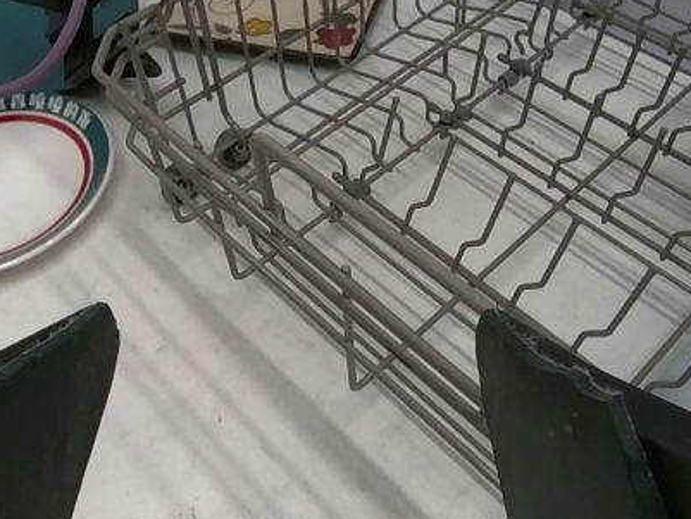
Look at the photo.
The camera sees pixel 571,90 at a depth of fifty-seven centimetres.
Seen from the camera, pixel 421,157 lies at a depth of fifty-three centimetres.
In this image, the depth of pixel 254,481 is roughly thirty-nine centimetres.
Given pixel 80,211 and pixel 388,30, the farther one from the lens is pixel 388,30.
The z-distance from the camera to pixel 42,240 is forty-eight centimetres.
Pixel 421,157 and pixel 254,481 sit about twenty-seven centimetres from each other.
